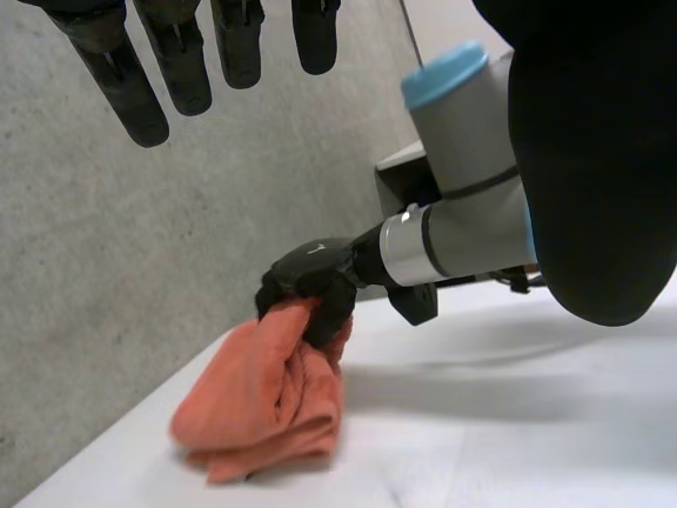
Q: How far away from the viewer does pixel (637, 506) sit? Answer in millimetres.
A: 284 mm.
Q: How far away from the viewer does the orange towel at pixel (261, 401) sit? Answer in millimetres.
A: 396 mm.
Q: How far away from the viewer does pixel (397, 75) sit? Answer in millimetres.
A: 2210 mm.
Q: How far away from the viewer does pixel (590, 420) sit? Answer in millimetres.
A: 363 mm.
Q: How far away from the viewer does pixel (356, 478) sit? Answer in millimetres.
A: 395 mm.
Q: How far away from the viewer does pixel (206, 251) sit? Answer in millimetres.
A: 927 mm.
